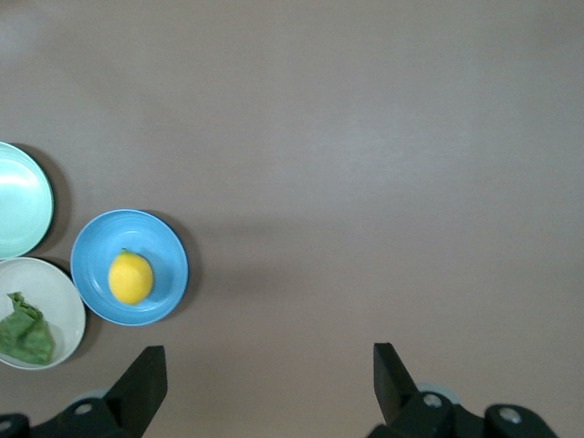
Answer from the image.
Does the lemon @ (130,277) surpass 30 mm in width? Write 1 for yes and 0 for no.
1
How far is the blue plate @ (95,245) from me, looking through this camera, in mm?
597 mm.
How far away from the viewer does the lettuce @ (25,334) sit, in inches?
24.0 in.
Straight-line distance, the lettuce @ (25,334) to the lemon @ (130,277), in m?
0.248 m.
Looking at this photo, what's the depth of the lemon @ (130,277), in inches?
21.7 in.
